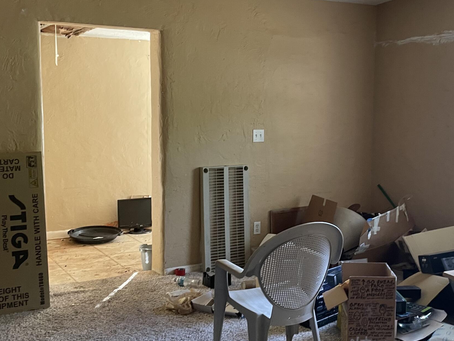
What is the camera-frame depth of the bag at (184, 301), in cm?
439.6
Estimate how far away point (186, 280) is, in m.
4.884
